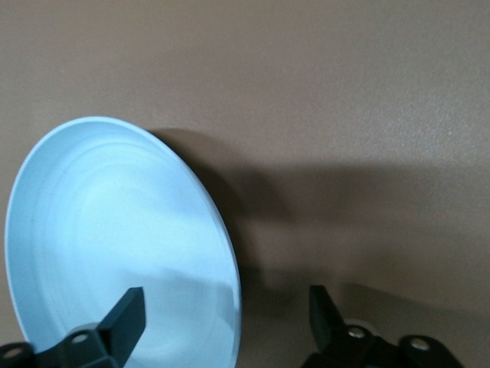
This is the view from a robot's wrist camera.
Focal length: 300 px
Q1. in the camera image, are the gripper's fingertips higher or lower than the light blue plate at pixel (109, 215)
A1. In the camera image, the gripper's fingertips appear lower than the light blue plate at pixel (109, 215).

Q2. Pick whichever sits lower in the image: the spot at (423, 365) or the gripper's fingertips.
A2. In the image, the spot at (423, 365) appears lower than the gripper's fingertips.

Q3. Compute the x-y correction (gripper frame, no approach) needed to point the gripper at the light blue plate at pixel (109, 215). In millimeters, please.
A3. The alignment correction needed for the light blue plate at pixel (109, 215) in the gripper frame is 87 millimeters left and 33 millimeters up.

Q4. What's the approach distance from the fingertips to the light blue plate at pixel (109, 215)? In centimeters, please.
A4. 5.2 centimeters in the pointing direction.

